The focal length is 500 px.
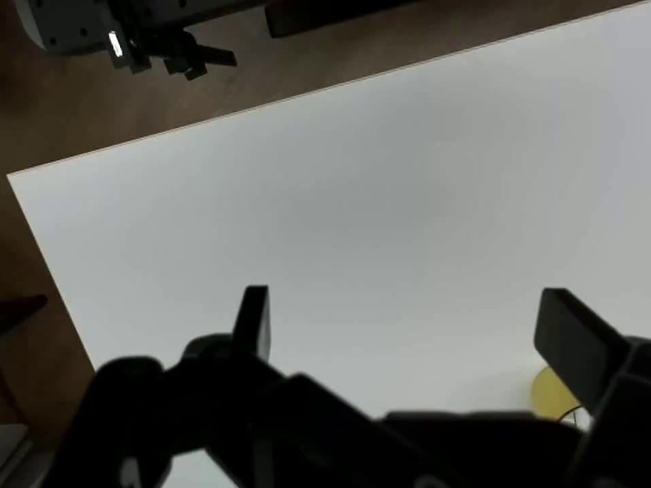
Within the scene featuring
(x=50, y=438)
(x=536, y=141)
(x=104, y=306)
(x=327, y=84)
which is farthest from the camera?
(x=50, y=438)

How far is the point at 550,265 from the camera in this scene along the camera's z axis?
527mm

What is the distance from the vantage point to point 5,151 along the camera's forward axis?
4.406 ft

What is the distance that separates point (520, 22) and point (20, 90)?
1231 mm

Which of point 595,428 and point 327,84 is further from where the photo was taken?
point 327,84

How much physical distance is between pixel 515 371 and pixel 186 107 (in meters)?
1.004

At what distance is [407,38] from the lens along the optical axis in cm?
112.2

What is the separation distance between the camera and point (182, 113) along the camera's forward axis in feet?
4.096

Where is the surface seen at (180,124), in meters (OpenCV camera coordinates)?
(-0.370, -0.305, 1.258)

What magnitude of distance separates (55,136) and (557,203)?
127.2cm

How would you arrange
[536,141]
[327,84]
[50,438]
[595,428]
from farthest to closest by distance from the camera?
[50,438] → [327,84] → [536,141] → [595,428]

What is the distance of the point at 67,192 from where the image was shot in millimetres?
569

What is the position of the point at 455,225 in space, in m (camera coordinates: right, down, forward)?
(0.136, -0.020, 0.525)

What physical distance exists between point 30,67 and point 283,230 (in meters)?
1.093

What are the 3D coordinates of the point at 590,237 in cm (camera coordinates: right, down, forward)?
(26.9, -0.7, 51.2)

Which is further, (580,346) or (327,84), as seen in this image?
(327,84)

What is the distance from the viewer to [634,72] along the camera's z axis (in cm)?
45.6

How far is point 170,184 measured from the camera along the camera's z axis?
0.549 m

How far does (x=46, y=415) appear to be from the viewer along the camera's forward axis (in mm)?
1641

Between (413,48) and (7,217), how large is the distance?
120.6cm

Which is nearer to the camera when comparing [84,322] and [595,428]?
[595,428]

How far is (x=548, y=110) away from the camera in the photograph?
18.73 inches

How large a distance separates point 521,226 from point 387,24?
30.22 inches
